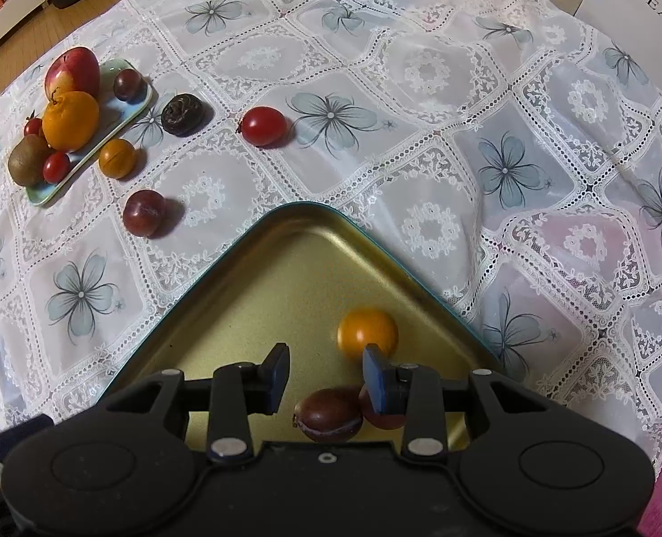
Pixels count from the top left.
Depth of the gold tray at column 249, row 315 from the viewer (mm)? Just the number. 225
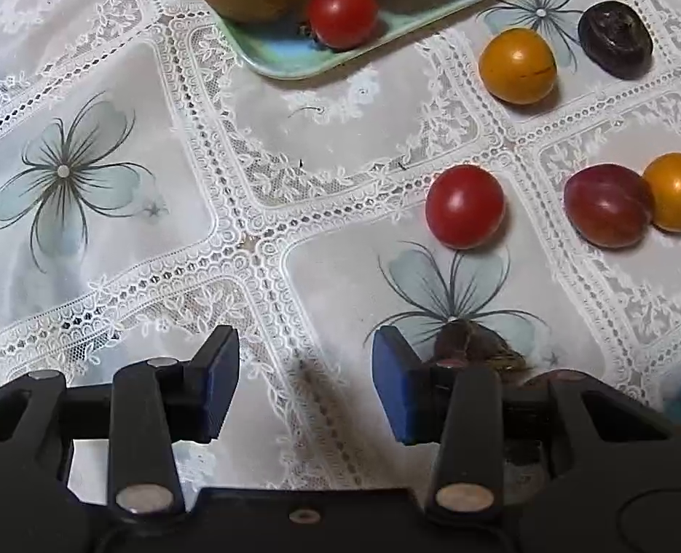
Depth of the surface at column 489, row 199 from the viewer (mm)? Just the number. 212
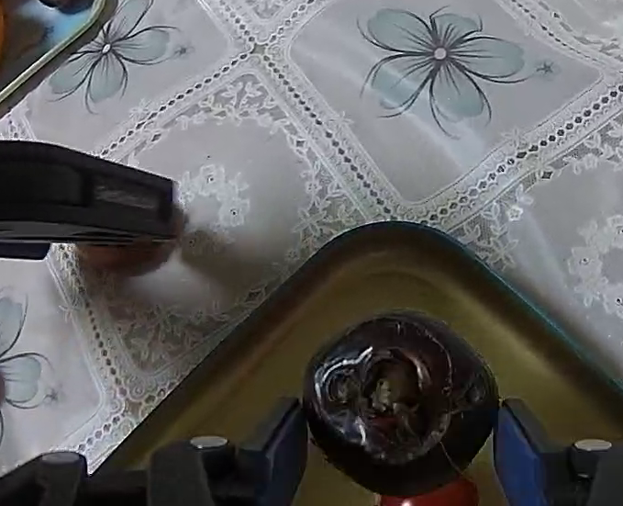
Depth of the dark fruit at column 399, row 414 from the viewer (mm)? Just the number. 130
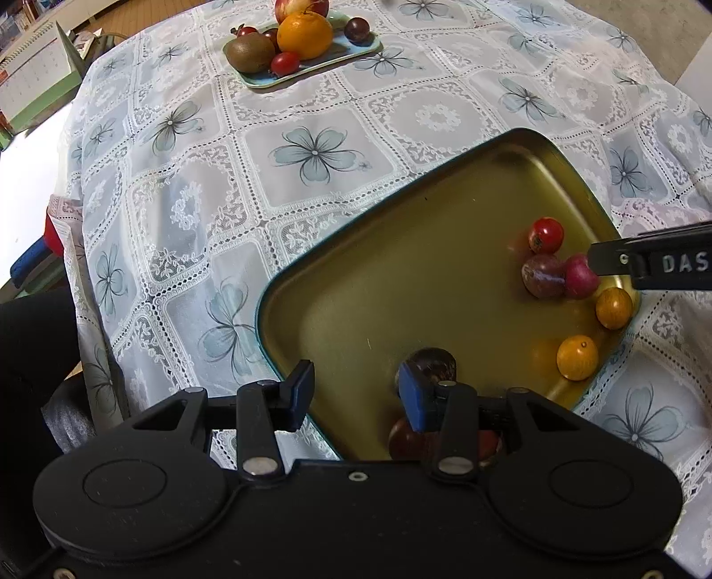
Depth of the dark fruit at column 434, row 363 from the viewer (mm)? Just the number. 214
